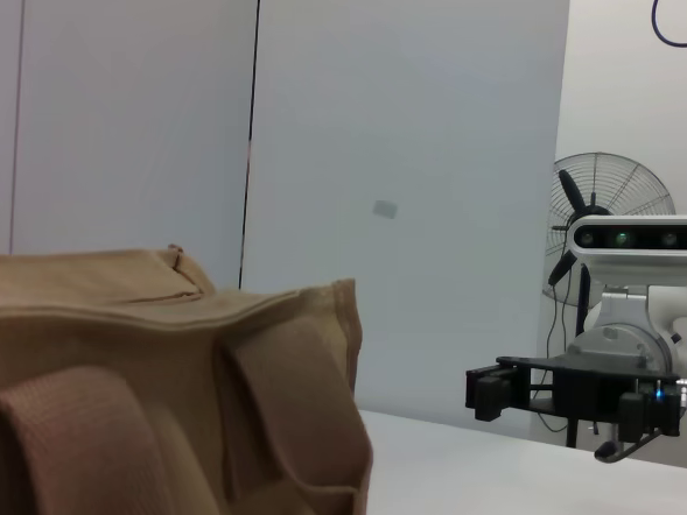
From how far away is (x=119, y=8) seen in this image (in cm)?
69.9

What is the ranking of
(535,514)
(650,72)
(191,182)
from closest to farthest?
(535,514)
(191,182)
(650,72)

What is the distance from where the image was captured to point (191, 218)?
858mm

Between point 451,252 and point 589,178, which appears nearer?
point 451,252

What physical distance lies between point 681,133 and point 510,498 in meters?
2.075

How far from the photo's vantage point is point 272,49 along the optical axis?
0.970m

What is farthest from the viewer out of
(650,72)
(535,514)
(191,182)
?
(650,72)

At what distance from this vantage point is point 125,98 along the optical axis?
2.361ft

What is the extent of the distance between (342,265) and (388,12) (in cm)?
33.2

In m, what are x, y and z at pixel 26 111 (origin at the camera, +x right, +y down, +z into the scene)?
(-0.265, -0.123, 0.600)

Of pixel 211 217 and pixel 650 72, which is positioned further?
pixel 650 72

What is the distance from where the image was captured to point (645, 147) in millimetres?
2396

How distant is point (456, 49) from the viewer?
0.890 meters

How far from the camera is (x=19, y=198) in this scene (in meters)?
0.599

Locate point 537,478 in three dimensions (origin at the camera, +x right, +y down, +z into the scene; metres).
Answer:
(0.188, 0.215, 0.696)

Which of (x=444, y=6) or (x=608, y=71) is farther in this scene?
(x=608, y=71)

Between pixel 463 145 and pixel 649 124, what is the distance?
5.794 feet

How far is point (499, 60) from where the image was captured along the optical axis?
87.2 cm

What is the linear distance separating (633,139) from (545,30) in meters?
1.720

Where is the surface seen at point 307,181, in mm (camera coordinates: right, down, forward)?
(-49, -103, 952)

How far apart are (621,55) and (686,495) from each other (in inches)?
81.08

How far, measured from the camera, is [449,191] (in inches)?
35.04

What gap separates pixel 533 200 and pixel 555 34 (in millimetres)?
199
